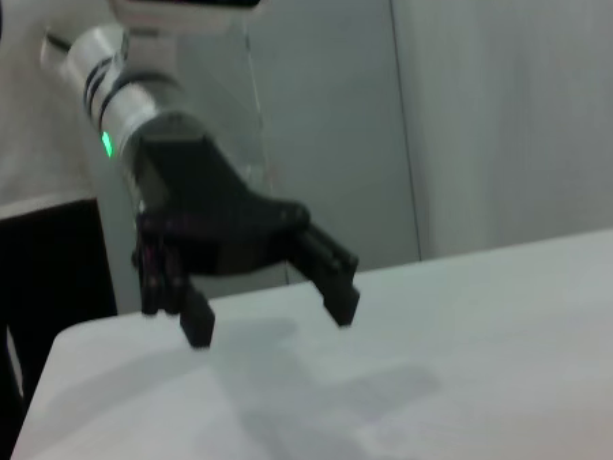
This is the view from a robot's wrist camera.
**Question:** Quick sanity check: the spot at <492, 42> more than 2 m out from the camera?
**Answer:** No.

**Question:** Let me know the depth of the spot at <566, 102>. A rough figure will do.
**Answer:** 1.2 m.

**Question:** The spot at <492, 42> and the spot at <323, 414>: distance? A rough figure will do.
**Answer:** 1.1 m.

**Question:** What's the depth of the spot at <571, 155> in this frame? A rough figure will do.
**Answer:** 1.2 m.

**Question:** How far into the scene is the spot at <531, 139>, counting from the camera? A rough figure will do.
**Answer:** 1.4 m.

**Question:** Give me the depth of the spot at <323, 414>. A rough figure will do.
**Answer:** 0.6 m.

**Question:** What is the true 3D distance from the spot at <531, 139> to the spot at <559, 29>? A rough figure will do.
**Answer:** 0.2 m.

